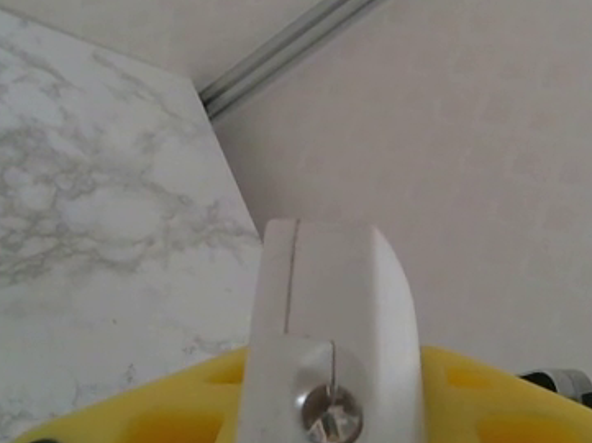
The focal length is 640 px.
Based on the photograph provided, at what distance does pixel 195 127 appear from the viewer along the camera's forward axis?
0.78 metres

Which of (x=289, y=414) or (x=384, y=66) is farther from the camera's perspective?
(x=384, y=66)

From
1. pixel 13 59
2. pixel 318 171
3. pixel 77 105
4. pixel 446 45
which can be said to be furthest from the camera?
pixel 318 171

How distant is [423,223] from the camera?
72.3 centimetres

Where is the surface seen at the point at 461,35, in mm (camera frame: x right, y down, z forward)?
(190, -213, 713)

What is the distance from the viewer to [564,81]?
2.138ft

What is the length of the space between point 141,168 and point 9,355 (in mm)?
259

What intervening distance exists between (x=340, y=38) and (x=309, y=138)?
0.431 feet

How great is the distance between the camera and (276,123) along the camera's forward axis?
2.725 feet

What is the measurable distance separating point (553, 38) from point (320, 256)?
2.233 feet

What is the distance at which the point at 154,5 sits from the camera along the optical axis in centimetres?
66.6

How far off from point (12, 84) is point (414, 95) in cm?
42.3

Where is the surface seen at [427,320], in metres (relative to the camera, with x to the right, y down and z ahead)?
(0.146, 0.109, 0.713)

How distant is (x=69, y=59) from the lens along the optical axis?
0.63 meters

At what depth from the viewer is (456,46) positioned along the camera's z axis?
71.4 cm

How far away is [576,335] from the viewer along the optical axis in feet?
2.08

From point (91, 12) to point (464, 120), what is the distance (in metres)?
0.41

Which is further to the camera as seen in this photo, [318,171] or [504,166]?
[318,171]

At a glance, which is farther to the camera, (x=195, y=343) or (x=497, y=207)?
(x=497, y=207)

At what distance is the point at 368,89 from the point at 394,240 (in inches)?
7.32

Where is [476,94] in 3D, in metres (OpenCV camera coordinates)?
(0.202, -0.142, 0.700)

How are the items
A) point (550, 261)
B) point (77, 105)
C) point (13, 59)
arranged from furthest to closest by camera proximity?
point (550, 261) > point (77, 105) > point (13, 59)

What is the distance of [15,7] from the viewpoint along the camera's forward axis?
0.59 metres
